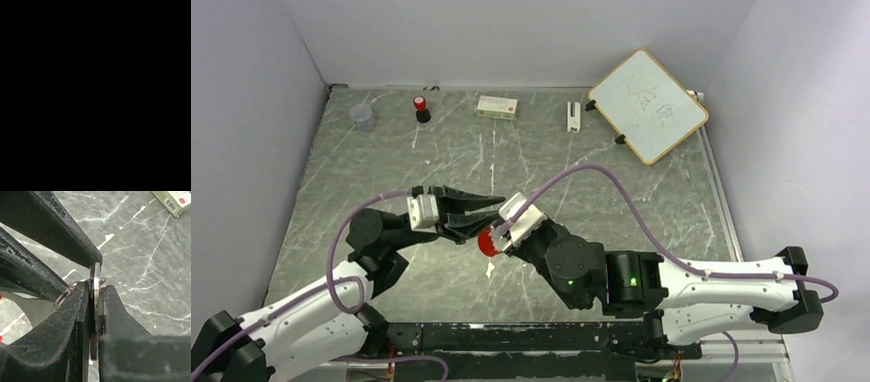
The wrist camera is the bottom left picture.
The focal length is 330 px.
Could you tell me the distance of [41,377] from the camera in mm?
47

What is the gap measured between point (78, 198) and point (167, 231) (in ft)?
0.63

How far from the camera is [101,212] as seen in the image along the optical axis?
0.61 m

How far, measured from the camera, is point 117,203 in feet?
2.07

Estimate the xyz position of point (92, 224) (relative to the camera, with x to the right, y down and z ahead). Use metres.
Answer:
(-0.004, -0.113, 0.587)

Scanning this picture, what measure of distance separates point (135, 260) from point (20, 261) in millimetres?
454

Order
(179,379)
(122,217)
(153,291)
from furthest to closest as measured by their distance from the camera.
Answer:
1. (122,217)
2. (153,291)
3. (179,379)

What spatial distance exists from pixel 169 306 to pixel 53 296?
0.44 metres

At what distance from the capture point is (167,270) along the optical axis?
607 mm

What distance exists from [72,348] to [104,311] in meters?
0.03

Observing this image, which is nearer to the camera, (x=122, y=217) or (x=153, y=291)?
(x=153, y=291)

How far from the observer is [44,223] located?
16.9cm

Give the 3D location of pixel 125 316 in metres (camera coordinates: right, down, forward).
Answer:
(0.009, 0.009, 0.103)

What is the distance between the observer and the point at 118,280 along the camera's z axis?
557 millimetres

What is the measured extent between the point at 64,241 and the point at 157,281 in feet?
1.43

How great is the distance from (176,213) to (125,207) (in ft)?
0.37

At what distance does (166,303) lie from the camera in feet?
1.89

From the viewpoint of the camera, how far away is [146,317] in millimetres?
548

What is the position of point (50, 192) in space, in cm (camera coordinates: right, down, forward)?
(-2.2, -4.7, 15.8)

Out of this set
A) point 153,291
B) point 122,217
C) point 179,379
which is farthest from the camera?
point 122,217

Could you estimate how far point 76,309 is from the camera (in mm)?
109

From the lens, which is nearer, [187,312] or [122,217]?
[187,312]
